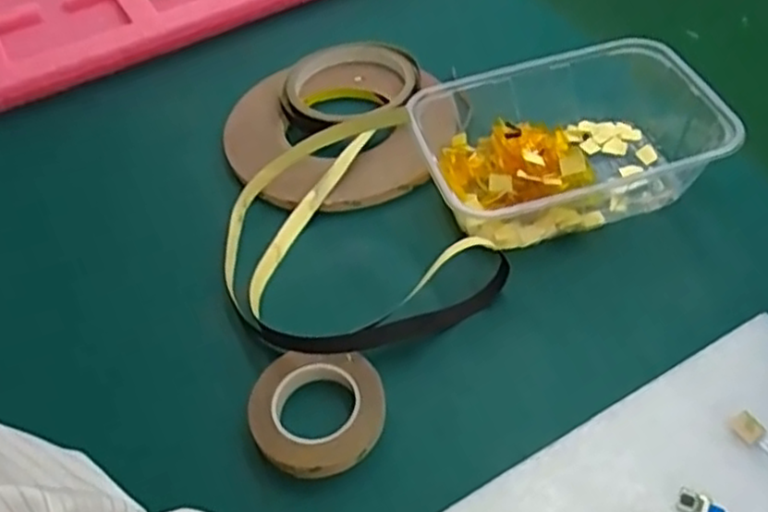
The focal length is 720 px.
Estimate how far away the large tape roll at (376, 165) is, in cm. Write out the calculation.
Opposite edges: (221, 141), (417, 141)
True size ≈ 12.9 cm
Size in pixels = 417 − 221 = 196 px
Depth = focal length × true size ÷ size in pixels = 720 × 12.9 ÷ 196 = 47.4 cm
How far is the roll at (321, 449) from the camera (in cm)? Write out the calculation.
Opposite edges: (246, 414), (385, 414)
True size ≈ 6.5 cm
Size in pixels = 385 − 246 = 139 px
Depth = focal length × true size ÷ size in pixels = 720 × 6.5 ÷ 139 = 33.7 cm
